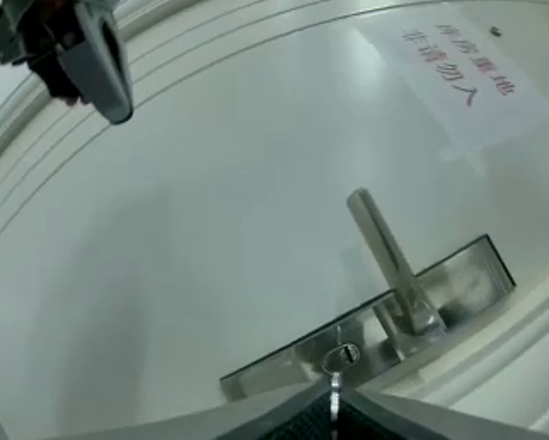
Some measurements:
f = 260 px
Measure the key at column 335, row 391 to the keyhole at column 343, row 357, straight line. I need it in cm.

Best guess: 15.0 centimetres.

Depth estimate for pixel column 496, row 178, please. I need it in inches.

Roughly 9.7 inches.

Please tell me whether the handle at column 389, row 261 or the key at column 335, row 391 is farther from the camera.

I think the handle.

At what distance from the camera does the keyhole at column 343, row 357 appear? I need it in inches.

Maybe 8.8 inches.

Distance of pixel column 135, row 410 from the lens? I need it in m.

About 0.265 metres from the camera.

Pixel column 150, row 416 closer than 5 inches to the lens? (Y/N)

N

